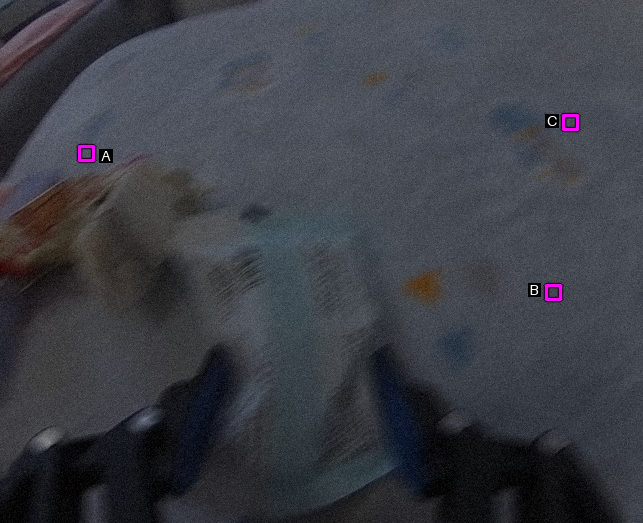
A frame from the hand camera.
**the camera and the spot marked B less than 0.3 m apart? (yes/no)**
Yes

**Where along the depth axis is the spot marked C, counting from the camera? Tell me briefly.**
Depth: 0.199 m.

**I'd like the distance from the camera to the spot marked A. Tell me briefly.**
I'd say 0.227 m.

